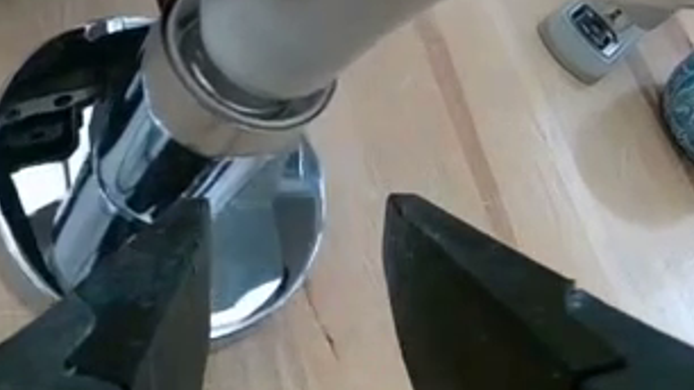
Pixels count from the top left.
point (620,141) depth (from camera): 32.8 cm
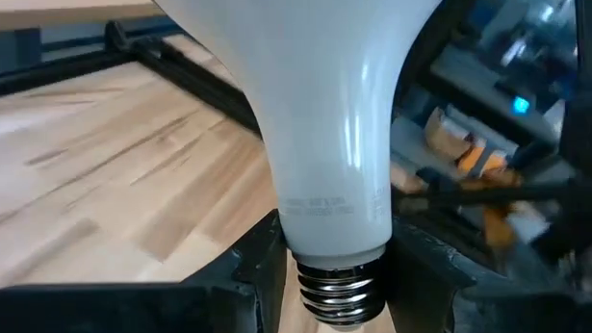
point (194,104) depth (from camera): 50.7 cm
